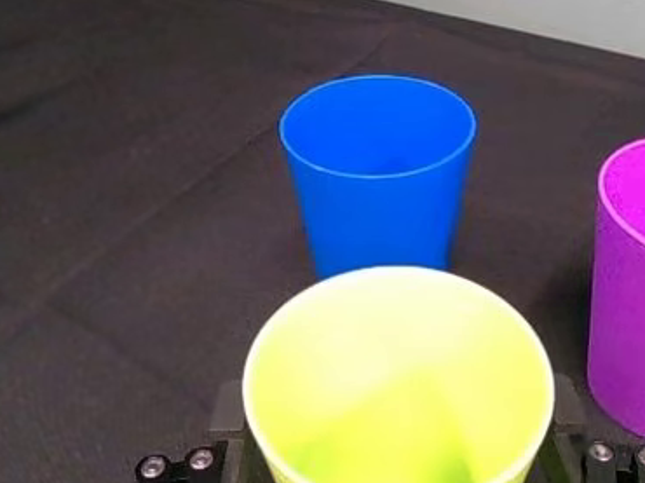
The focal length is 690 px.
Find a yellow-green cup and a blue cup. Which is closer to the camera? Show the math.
Yellow-green cup: at (400, 382), depth: about 17.9 cm
Blue cup: at (375, 143), depth: about 26.3 cm
Comparison: 17.9 < 26.3
Closer: yellow-green cup
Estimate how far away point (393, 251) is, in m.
0.220
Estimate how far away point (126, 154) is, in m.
0.365
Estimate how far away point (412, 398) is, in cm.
18.0
